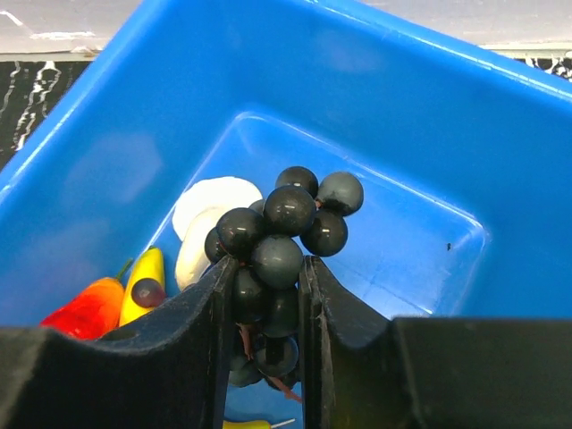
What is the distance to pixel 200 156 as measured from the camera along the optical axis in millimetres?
336

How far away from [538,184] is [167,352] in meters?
0.256

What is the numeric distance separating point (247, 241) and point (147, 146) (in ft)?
0.578

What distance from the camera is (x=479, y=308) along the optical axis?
266mm

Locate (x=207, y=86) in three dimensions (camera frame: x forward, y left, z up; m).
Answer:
(0.303, 0.061, 0.100)

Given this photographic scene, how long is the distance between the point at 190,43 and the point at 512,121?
21.2 cm

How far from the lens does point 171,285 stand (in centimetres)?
30.6

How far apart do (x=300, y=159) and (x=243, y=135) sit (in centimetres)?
5.7

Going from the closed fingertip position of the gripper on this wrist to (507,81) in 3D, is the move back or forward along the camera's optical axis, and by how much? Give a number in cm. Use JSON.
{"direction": "forward", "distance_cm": 5.5}

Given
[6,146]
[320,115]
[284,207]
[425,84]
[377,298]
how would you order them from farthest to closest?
[6,146]
[320,115]
[377,298]
[425,84]
[284,207]

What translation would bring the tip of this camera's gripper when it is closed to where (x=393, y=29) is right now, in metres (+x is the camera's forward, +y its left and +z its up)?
(0.070, -0.068, 0.123)

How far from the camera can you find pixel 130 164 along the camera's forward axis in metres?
0.273

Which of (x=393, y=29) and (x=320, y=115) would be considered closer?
(x=393, y=29)

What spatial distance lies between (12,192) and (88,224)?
0.060 metres

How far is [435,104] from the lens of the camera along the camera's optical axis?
242mm

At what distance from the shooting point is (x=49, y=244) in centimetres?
24.5

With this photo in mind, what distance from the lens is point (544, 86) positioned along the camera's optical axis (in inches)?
7.79

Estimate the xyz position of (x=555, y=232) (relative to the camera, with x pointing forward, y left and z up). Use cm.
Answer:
(22.3, -15.8, -1.1)

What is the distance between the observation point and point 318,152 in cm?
33.4

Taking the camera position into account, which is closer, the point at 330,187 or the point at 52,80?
the point at 330,187

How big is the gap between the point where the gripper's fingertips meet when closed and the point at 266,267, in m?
0.022

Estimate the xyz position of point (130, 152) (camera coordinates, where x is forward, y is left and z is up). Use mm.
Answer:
(269, 107, 43)

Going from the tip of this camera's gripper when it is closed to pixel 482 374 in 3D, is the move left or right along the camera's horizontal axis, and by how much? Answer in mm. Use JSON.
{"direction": "right", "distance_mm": 23}

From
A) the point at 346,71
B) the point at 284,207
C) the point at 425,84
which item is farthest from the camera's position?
the point at 346,71

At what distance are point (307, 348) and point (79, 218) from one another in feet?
0.697

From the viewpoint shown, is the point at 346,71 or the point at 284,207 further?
the point at 346,71

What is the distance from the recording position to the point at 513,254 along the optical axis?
0.262m
